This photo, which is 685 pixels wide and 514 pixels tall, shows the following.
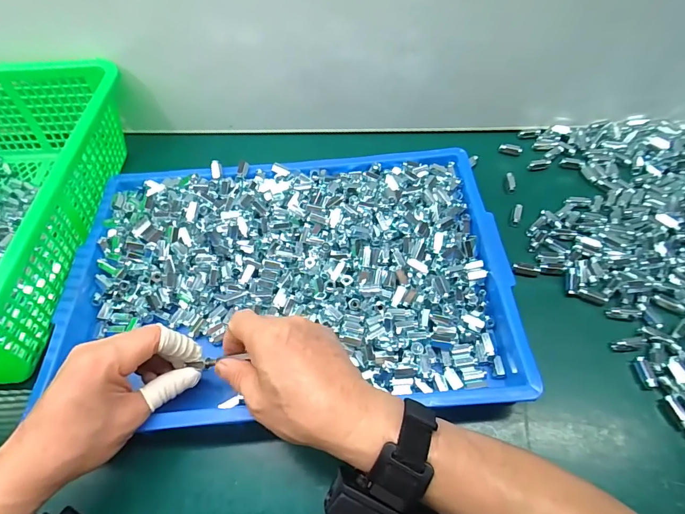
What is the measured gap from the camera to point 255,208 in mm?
432

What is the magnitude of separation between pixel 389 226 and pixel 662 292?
284mm

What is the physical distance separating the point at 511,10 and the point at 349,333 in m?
0.42

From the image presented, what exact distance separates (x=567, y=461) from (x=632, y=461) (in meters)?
0.05

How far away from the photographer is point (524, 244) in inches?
17.43

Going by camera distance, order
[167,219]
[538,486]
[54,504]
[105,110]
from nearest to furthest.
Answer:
[538,486] < [54,504] < [167,219] < [105,110]

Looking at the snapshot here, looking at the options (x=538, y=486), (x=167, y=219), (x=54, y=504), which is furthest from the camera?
(x=167, y=219)

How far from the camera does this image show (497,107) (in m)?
0.51

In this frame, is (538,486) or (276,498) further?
(276,498)

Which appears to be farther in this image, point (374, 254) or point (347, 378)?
point (374, 254)

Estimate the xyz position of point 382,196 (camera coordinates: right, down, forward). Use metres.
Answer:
(0.045, -0.066, 0.431)

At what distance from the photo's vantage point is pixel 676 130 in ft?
1.64

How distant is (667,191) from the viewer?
1.499 ft

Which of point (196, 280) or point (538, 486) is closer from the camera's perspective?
point (538, 486)

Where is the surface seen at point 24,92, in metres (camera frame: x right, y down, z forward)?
(-0.399, -0.206, 0.505)

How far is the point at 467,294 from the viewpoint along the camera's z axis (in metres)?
0.38

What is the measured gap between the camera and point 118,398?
0.29 m

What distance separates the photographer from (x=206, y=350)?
395 mm

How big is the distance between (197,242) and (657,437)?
468 millimetres

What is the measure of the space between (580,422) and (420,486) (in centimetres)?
18.8

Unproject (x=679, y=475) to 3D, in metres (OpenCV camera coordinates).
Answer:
(0.280, 0.181, 0.320)

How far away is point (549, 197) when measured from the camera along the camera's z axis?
0.47 meters

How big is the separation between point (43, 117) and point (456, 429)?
61.7 centimetres
